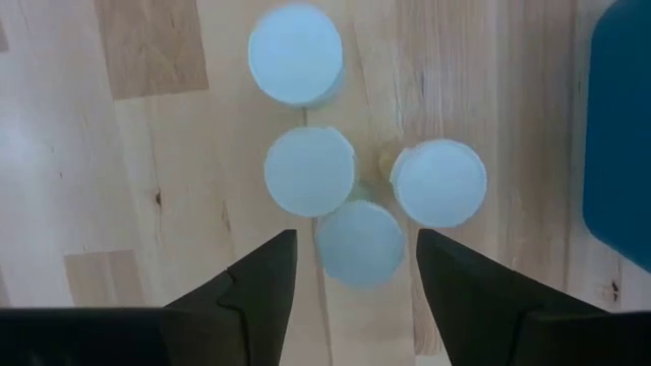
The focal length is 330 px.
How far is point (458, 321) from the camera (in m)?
0.08
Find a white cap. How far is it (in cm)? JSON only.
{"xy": [295, 41], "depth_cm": 9.0}
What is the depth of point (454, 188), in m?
0.10
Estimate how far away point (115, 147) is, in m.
0.16
